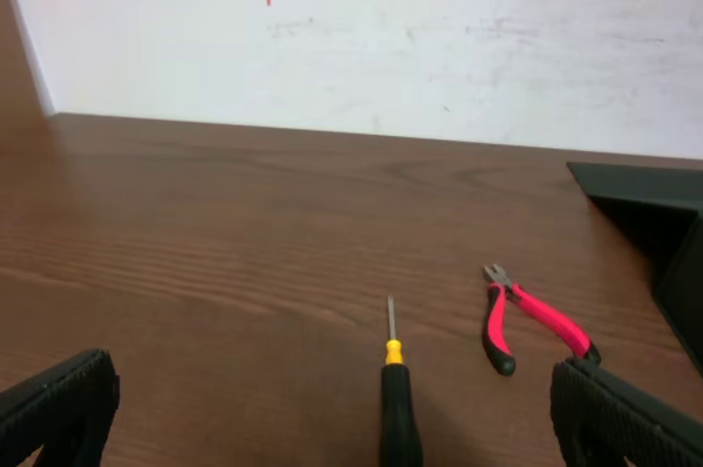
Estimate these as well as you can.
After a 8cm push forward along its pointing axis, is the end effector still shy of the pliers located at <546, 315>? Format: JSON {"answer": true}
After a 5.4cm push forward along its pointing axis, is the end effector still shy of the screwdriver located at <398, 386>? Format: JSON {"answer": true}
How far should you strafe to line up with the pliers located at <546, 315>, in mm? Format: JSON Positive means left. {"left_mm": -154}
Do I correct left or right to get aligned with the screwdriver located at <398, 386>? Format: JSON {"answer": "right"}
